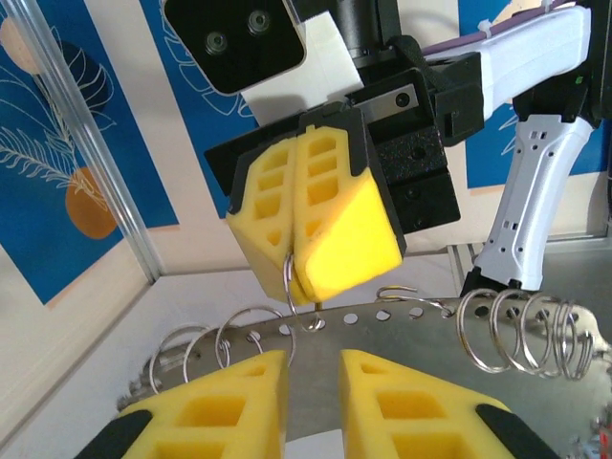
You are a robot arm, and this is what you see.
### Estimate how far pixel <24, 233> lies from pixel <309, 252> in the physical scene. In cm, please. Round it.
Around 78cm.

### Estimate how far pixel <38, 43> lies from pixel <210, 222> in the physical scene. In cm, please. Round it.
Around 49cm.

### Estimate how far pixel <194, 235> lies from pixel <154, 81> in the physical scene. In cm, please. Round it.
Around 36cm.

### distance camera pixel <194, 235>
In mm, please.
It's about 922mm away.

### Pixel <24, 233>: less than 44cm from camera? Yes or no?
No.

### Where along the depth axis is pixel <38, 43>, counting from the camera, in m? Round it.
It's 0.73m away.

